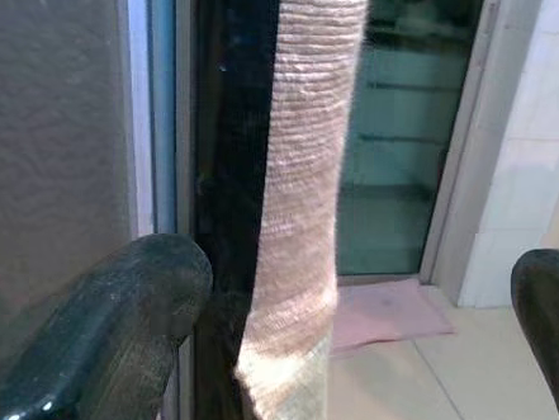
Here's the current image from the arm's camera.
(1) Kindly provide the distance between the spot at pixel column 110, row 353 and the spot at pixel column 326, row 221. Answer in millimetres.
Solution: 63
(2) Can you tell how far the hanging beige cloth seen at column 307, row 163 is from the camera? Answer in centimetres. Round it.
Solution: 11
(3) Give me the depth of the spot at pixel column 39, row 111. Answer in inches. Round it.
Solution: 4
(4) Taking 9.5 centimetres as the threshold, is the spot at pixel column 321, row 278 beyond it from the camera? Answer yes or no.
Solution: yes
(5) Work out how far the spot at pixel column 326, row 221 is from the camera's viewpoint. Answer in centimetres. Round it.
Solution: 12
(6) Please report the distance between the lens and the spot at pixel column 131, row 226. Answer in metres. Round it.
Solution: 0.11
